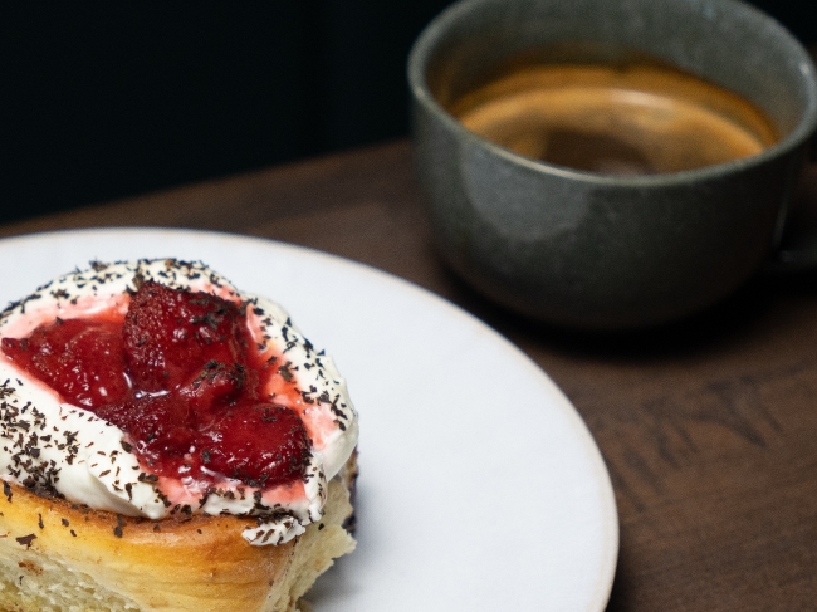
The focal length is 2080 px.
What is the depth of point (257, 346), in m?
0.41
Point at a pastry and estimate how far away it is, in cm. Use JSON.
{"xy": [132, 476], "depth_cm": 38.1}
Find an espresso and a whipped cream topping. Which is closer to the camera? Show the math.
Espresso: pixel (616, 117), depth ≈ 51.0 cm
Whipped cream topping: pixel (101, 449), depth ≈ 38.4 cm
Compare the depths: 38.4 < 51.0
Closer to the camera: whipped cream topping
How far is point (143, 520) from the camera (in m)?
0.38
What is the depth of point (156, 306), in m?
0.40
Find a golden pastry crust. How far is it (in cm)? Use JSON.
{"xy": [111, 572], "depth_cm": 38.2}
